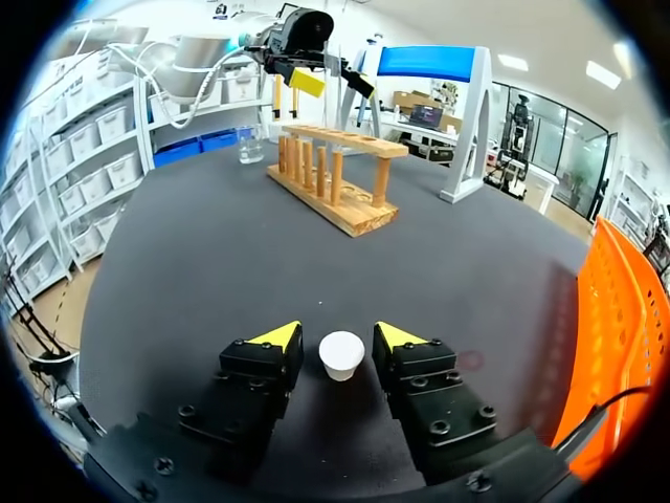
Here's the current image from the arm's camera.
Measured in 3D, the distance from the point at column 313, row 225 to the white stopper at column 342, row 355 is 16 cm.
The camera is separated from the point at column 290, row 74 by 19 cm.
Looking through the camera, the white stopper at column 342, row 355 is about 9 cm away.
